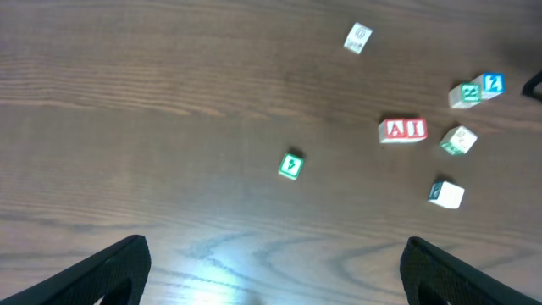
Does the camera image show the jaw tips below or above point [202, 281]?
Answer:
Above
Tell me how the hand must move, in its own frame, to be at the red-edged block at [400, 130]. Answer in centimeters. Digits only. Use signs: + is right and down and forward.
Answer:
[19.0, 7.9, 31.1]
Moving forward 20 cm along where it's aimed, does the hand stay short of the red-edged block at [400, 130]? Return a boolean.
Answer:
True
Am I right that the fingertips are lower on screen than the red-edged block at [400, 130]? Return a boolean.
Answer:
True
